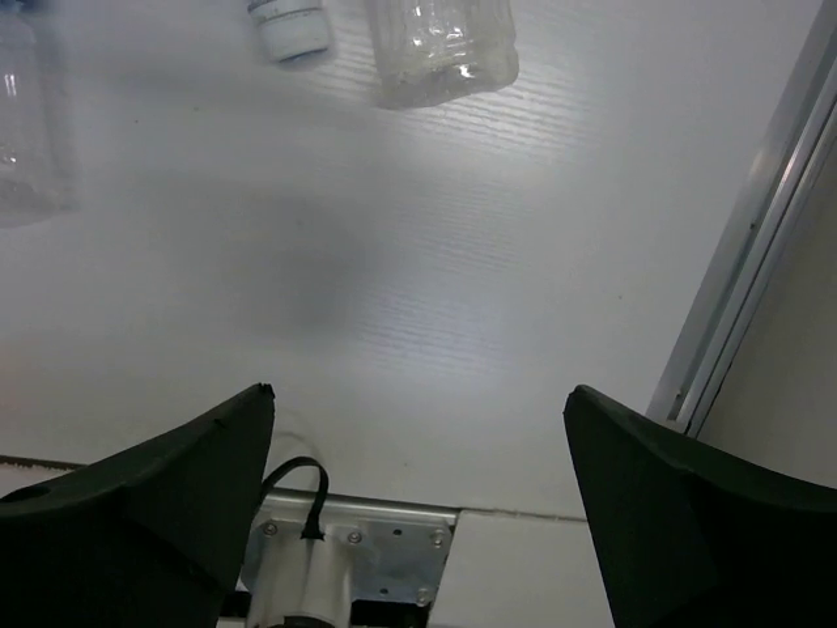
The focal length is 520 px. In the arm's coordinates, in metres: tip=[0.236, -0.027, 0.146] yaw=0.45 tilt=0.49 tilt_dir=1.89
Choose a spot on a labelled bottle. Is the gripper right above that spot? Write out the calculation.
Labelled bottle: pixel (442, 51)
Spot straight below the gripper: (401, 255)
Gap right in the picture ≈ 0.023 m
Gap up in the picture ≈ 0.107 m
Picture right, in the arm's axes = (cos(yaw), sin(yaw)) = (cos(0.45), sin(0.45)) = (0.900, 0.435)
Picture up, in the arm's axes = (-sin(yaw), cos(yaw)) = (-0.435, 0.900)
Move = gap right * picture right + gap up * picture up = 0.023 * (0.900, 0.435) + 0.107 * (-0.435, 0.900) = (-0.026, 0.106) m
New position = tip + move = (0.236, -0.027) + (-0.026, 0.106) = (0.210, 0.079) m
Length of the move = sqrt((-0.026)^2 + 0.106^2) = 0.109 m
Lined up (within 0.02 m)? 0.109 >= 0.02, so no
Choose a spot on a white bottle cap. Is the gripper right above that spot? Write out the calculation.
White bottle cap: pixel (292, 26)
Spot straight below the gripper: (401, 255)
Gap right in the picture ≈ -0.044 m
Gap up in the picture ≈ 0.110 m
Picture right, in the arm's axes = (cos(yaw), sin(yaw)) = (cos(0.45), sin(0.45)) = (0.900, 0.435)
Picture up, in the arm's axes = (-sin(yaw), cos(yaw)) = (-0.435, 0.900)
Move = gap right * picture right + gap up * picture up = -0.044 * (0.900, 0.435) + 0.110 * (-0.435, 0.900) = (-0.087, 0.080) m
New position = tip + move = (0.236, -0.027) + (-0.087, 0.080) = (0.149, 0.053) m
Length of the move = sqrt((-0.087)^2 + 0.080^2) = 0.118 m
Lined up (within 0.02 m)? 0.118 >= 0.02, so no
